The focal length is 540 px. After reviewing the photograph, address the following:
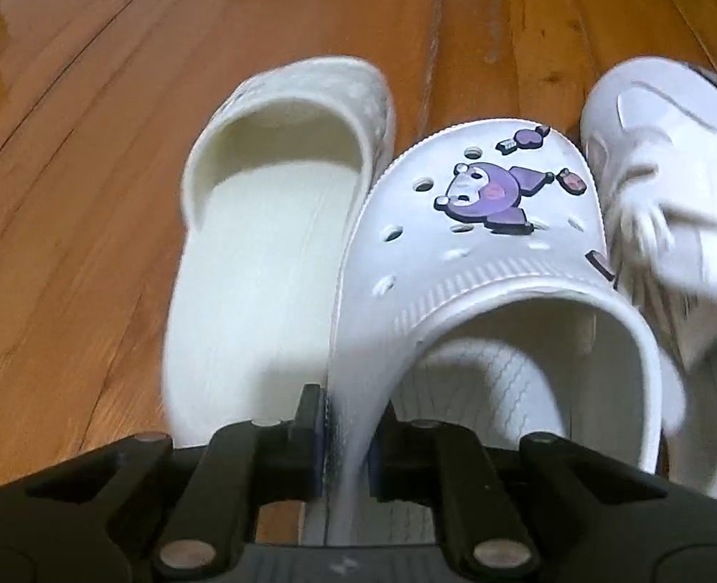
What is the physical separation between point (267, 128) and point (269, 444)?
21.6 centimetres

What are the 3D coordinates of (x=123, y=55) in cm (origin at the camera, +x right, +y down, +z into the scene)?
(-21.2, -21.2, 41.9)

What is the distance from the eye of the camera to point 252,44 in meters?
0.407

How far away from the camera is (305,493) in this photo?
9.3cm

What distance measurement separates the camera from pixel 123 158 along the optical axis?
1.115 ft

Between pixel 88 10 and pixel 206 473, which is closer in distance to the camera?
pixel 206 473

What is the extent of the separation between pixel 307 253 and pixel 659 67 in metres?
0.209

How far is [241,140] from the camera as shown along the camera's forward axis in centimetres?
27.1

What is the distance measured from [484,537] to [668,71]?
0.861ft

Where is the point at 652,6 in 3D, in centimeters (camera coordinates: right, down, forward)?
(31.0, -29.5, 44.3)

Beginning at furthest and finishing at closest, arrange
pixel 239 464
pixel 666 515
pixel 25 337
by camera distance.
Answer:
pixel 25 337 > pixel 239 464 > pixel 666 515

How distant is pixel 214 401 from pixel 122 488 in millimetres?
146

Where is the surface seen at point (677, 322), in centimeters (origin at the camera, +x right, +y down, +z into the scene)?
(14.2, 1.4, 20.8)

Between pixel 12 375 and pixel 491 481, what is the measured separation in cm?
27.4

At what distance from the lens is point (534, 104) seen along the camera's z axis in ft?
1.149

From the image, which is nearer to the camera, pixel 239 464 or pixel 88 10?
pixel 239 464

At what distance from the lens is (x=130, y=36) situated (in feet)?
1.435

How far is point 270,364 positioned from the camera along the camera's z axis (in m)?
0.221

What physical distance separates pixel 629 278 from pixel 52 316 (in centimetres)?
30.2

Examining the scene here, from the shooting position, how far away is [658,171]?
0.190 m

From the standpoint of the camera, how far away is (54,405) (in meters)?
0.241

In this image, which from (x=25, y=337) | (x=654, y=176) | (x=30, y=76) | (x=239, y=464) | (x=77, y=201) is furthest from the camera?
(x=30, y=76)

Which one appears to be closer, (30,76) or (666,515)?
(666,515)
